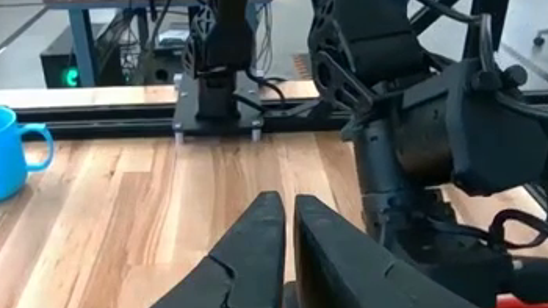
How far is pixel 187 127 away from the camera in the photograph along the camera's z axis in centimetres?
69.4

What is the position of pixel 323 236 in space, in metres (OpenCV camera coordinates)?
(0.008, 0.013, 0.083)

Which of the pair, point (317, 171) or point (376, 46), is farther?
point (317, 171)

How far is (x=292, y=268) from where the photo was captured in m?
0.47

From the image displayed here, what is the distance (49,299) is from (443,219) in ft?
1.13

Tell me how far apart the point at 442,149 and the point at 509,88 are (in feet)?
0.18

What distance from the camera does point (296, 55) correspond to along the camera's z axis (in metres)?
3.21

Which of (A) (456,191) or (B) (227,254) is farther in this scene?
(A) (456,191)

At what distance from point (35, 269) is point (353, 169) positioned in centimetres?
37.8

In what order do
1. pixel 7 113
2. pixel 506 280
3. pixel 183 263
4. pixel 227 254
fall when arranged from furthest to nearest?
pixel 7 113 → pixel 183 263 → pixel 506 280 → pixel 227 254

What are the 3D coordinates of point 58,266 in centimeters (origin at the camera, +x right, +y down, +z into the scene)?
(-21.1, 11.0, 49.0)

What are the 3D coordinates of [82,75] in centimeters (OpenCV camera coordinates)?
(-69.6, -28.4, 179.5)

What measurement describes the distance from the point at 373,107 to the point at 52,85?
2.06m

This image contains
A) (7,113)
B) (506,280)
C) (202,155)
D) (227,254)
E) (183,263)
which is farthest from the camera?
(202,155)

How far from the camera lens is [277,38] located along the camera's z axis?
3438 millimetres

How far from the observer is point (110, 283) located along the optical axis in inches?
18.55

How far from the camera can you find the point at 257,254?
0.08 metres

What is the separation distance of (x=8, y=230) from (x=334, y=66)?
394 millimetres

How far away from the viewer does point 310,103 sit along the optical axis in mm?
748

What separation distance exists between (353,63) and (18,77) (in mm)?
3256

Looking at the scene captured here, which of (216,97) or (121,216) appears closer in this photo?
(121,216)

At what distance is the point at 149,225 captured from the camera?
0.54 m

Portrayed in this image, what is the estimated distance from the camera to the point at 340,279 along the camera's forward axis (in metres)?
0.07
